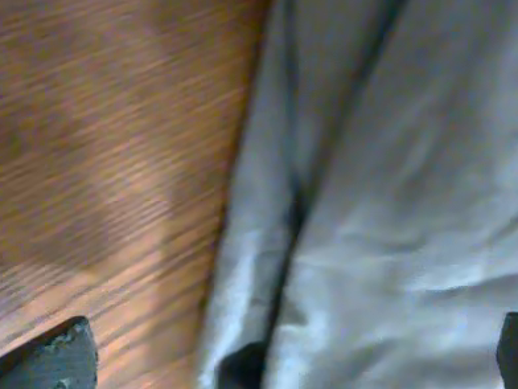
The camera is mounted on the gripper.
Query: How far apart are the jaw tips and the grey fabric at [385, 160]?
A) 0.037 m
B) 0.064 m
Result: B
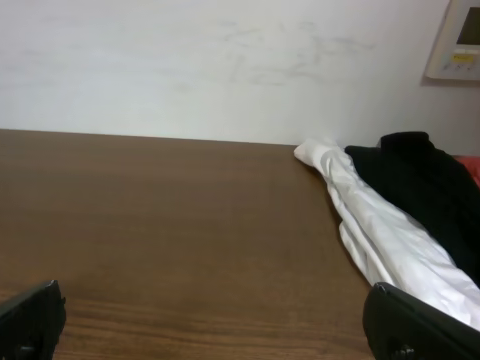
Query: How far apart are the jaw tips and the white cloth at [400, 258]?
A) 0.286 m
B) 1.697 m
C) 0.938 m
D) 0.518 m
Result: A
